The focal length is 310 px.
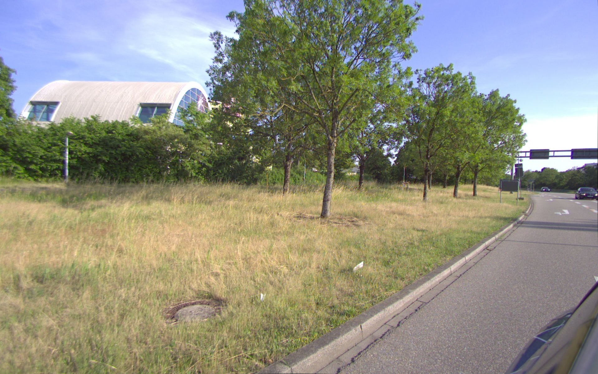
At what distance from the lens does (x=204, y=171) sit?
30251 mm

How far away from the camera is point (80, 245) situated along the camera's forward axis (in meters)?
6.18

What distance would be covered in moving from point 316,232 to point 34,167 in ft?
71.5

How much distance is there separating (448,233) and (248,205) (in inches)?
319

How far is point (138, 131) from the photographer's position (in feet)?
82.3

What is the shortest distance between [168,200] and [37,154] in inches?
560

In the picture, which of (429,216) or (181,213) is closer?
(181,213)

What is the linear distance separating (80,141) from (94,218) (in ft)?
55.1

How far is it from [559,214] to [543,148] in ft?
138

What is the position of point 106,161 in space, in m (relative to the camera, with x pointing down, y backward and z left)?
(-1.56, -23.14, 14.09)

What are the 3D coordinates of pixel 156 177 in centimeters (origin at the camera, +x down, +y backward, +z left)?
(-46, -2674, 1199)

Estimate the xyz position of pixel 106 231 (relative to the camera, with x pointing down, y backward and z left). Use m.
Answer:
(1.07, -7.26, 4.43)

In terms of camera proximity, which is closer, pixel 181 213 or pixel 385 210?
pixel 181 213

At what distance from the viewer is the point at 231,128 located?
2160 centimetres

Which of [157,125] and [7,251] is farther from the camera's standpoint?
[157,125]

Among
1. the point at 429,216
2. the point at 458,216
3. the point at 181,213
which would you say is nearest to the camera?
the point at 181,213

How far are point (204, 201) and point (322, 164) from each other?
32.9 meters

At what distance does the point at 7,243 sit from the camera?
237 inches

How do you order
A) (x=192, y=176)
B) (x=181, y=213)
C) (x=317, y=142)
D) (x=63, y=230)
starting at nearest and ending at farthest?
(x=63, y=230) → (x=181, y=213) → (x=317, y=142) → (x=192, y=176)

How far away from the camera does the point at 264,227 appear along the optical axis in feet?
29.7

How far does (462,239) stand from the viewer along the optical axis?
742 cm

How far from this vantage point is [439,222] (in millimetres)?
10378

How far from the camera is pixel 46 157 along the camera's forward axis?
21.4 m
